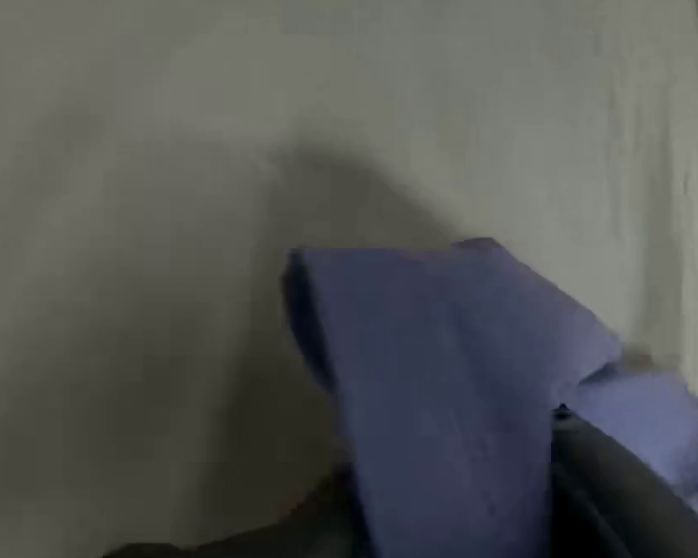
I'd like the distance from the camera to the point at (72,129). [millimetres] The point at (72,129) has a depth from the camera of 72 mm.
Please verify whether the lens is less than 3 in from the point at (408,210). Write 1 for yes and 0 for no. 0
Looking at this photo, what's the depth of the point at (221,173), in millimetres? From the viewpoint of this photo, the point at (221,173) is 90 mm away.
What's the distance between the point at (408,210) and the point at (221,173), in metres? The vector from the point at (408,210) to the point at (221,173) has a length of 0.052 m.
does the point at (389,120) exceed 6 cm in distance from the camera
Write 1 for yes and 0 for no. 1
